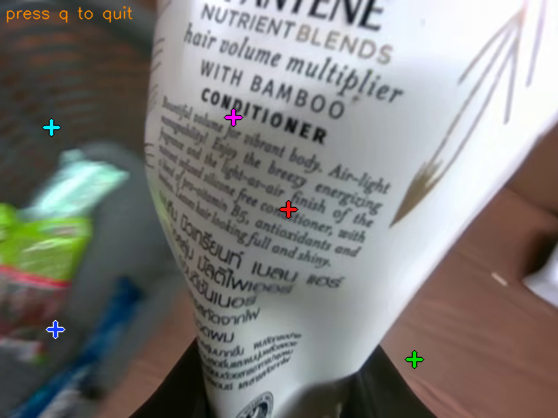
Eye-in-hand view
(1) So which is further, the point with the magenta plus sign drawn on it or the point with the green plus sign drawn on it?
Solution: the point with the green plus sign drawn on it
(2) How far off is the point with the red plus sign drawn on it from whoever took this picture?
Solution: 5.1 cm
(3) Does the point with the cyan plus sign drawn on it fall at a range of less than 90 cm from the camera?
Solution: yep
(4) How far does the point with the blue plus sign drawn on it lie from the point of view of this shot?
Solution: 44.9 cm
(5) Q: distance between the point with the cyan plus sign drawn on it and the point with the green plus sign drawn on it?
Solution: 56.9 cm
